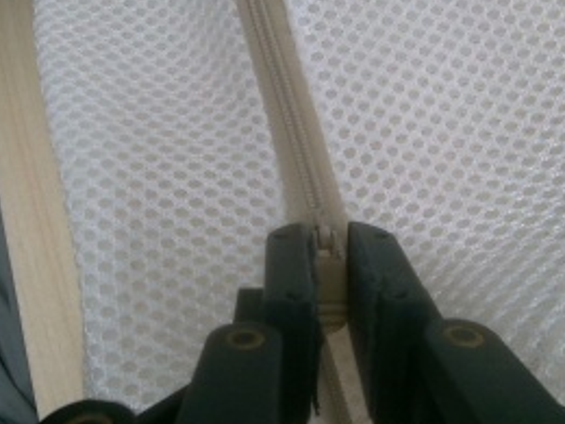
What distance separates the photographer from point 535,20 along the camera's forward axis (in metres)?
0.119

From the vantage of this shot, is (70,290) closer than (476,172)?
No

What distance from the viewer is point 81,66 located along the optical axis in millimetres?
132

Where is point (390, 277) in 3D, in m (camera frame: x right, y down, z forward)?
(0.017, 0.011, 0.076)

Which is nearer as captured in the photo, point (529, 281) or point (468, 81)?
point (529, 281)

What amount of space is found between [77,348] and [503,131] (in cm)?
13.3

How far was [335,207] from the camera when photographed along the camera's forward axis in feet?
0.339

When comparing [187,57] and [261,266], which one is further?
[187,57]

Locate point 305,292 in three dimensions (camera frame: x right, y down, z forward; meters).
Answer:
(0.004, 0.013, 0.074)

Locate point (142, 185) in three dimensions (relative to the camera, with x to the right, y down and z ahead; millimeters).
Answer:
(-34, -6, 114)

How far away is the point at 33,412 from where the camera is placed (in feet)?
0.656

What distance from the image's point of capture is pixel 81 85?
0.424 ft

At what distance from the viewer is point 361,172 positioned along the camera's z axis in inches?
4.26

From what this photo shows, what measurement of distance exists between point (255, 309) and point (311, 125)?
2.05 inches

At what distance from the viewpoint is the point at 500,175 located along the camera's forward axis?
108mm

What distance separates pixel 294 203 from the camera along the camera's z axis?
0.347ft

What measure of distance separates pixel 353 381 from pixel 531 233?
0.161 ft

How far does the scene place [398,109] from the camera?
0.375ft

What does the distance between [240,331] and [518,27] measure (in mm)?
106

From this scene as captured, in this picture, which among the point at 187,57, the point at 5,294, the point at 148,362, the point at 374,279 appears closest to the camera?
the point at 374,279

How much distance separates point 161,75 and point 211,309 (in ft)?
0.225

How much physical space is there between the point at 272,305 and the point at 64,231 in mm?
106

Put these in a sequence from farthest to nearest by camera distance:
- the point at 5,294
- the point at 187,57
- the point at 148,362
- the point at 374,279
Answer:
the point at 5,294
the point at 187,57
the point at 148,362
the point at 374,279
